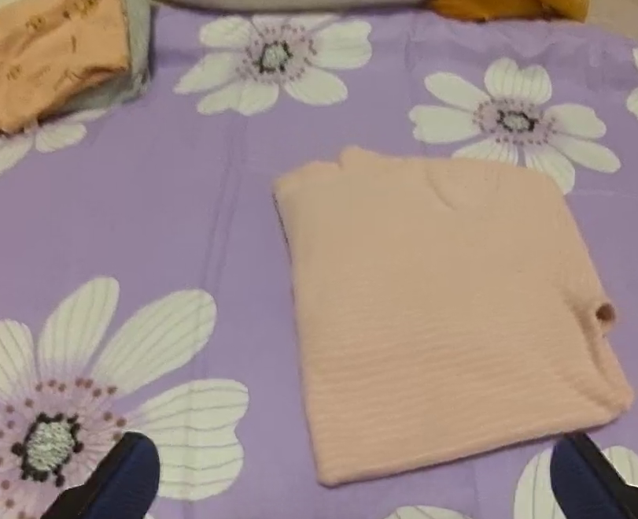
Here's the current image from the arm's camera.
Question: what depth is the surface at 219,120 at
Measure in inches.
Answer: 19.6 in.

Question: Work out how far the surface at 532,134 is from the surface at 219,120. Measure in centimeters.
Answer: 33.3 cm.

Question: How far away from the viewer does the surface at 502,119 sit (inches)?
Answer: 19.5 in.

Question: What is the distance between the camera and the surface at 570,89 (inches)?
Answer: 21.5 in.

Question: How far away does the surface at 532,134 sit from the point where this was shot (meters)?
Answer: 0.474 m.

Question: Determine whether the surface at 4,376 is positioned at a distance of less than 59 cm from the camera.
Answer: Yes.

